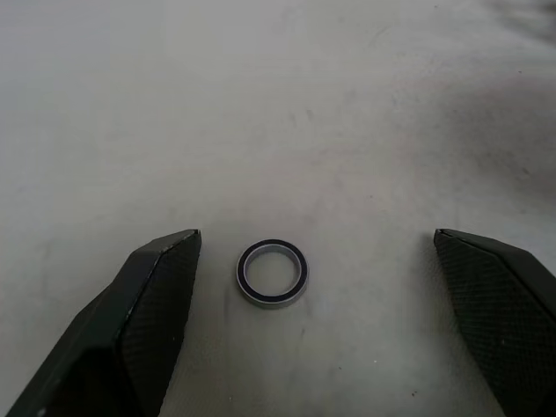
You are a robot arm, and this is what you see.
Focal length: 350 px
(1) Give an estimate of the distance between the spot at pixel (249, 288) and the spot at pixel (311, 218).
(A) 6.7 centimetres
(B) 3.1 centimetres
(C) 4.6 centimetres
(D) 9.7 centimetres
Solution: B
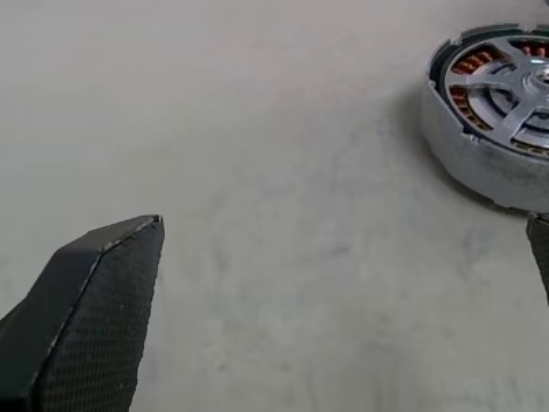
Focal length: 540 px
(2) Give an estimate of the distance between the spot at pixel (389, 135) and the spoked rotor at (548, 100).
(A) 11.7 centimetres
(B) 6.3 centimetres
Solution: B
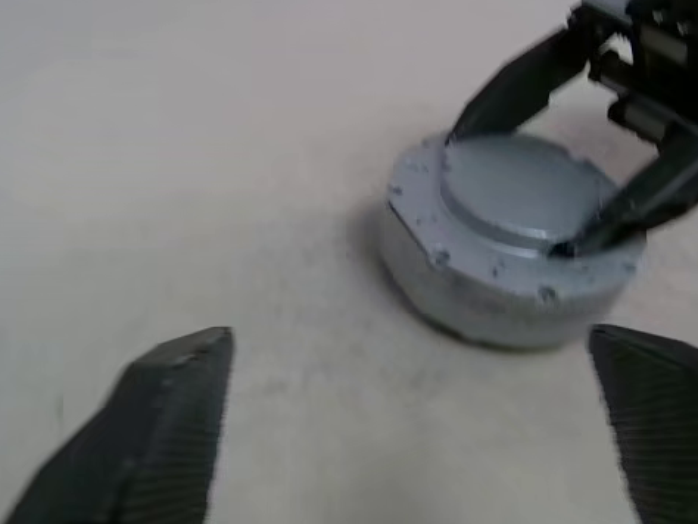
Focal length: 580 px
(3) Give an estimate of the distance between the motor housing at (511, 253) and the spot at pixel (470, 487).
(A) 7.2 centimetres
(B) 3.9 centimetres
Solution: A
